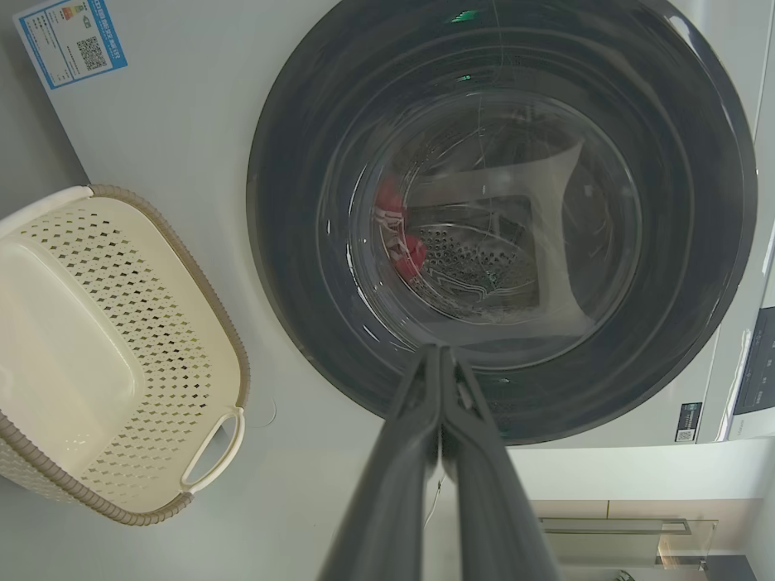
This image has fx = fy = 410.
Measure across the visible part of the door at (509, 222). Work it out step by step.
Real size ≈ 41.5 cm
Endpoints: (248, 222), (755, 222)
Size in pixels = 755 − 248 = 507 px
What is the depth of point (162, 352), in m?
0.439
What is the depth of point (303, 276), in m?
0.383
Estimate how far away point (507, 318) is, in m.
0.454
